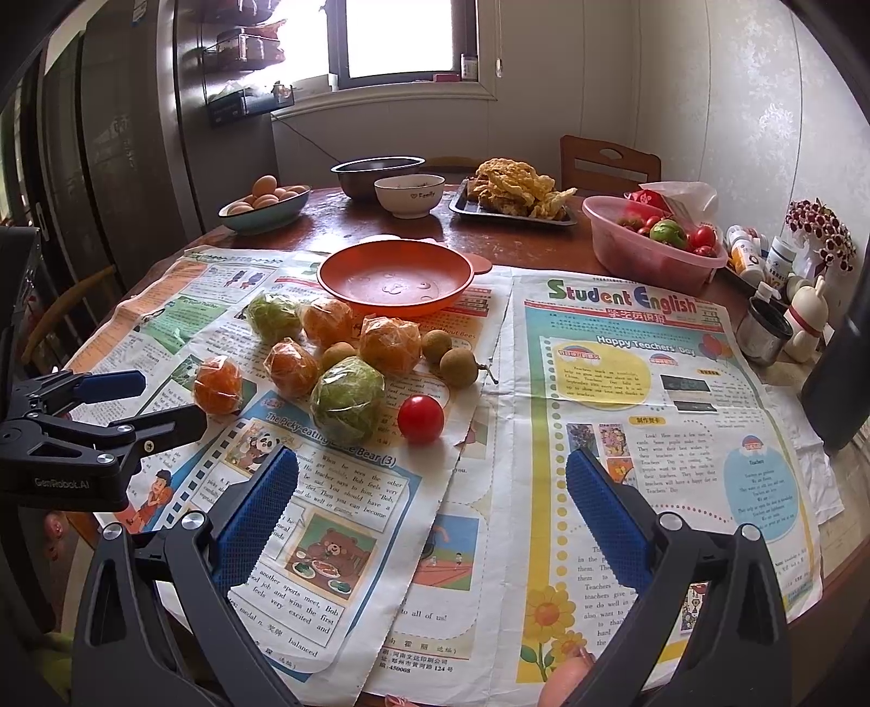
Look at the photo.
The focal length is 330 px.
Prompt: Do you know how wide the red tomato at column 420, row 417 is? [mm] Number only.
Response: 27

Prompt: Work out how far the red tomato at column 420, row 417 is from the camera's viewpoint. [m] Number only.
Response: 0.183

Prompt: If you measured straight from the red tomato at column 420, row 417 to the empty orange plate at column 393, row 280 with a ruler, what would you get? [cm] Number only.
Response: 19.4

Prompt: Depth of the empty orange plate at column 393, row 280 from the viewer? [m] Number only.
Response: 0.336

